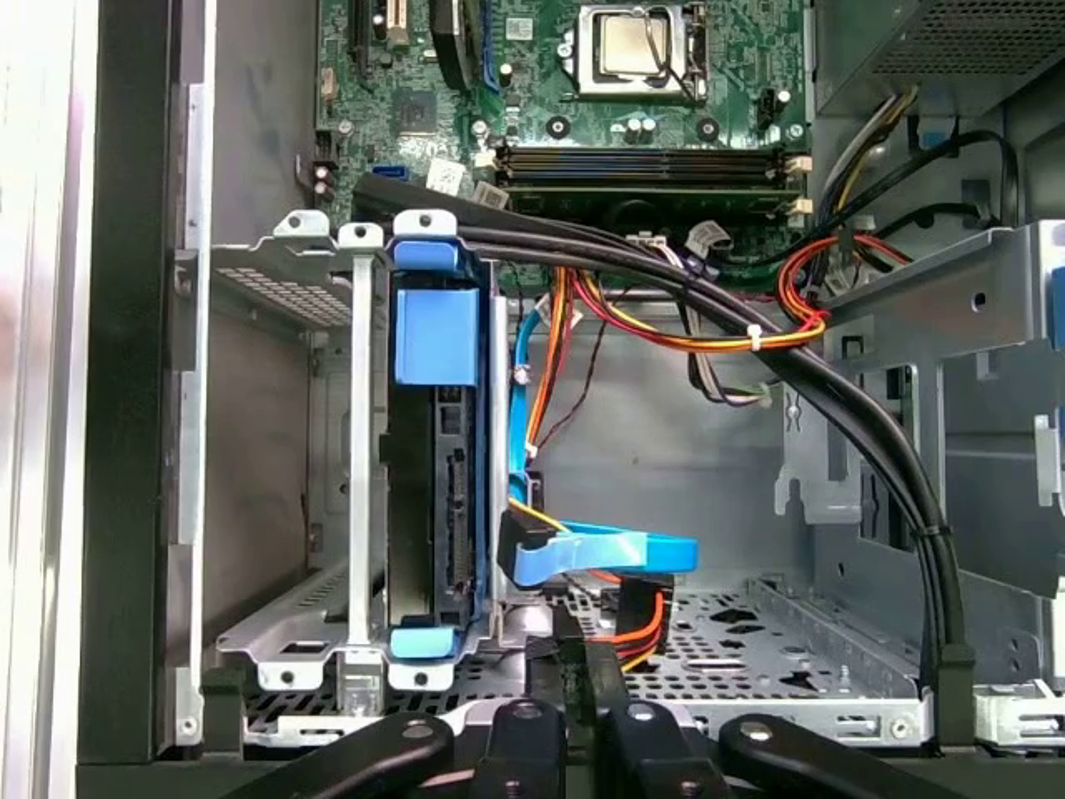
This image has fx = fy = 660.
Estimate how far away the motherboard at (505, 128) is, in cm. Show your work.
Physical span ≈ 24.3 cm
Edges: (317, 128), (806, 128)
Apparent span = 806 - 317 = 489 px
Distance = focal length * physical span / apparent span = 660 * 24.3 / 489 = 32.8 cm
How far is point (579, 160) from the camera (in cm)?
31.7
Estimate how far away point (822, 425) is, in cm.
27.8
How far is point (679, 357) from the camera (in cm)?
33.8
